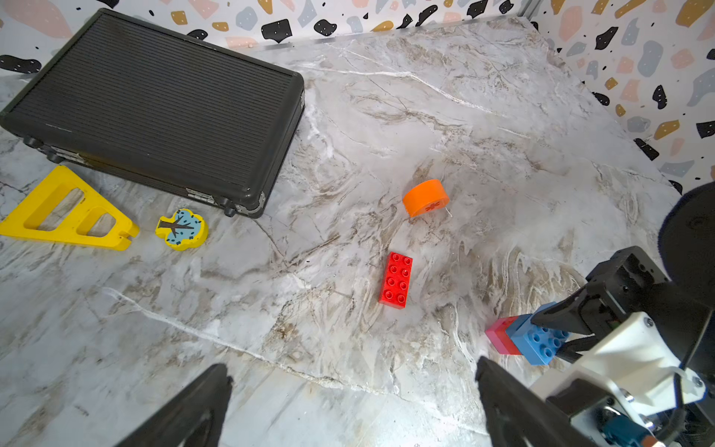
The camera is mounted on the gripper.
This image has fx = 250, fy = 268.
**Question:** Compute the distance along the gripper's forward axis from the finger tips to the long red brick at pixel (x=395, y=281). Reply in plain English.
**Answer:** 20.1 centimetres forward.

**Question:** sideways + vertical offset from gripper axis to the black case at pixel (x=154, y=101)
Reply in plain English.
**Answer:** 25.1 centimetres left and 8.3 centimetres up should do it.

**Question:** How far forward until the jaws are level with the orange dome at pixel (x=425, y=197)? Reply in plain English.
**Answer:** About 28.2 centimetres.

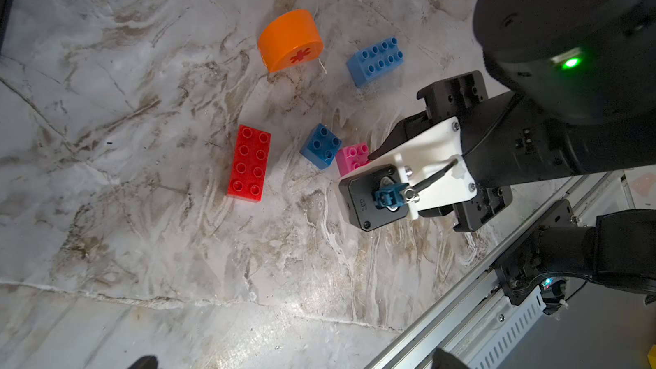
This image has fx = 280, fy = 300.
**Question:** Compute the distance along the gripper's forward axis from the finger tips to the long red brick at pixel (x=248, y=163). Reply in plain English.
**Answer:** 19.0 centimetres forward.

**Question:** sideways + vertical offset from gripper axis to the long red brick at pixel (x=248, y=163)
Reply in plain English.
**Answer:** 4.5 centimetres left and 0.7 centimetres up should do it.

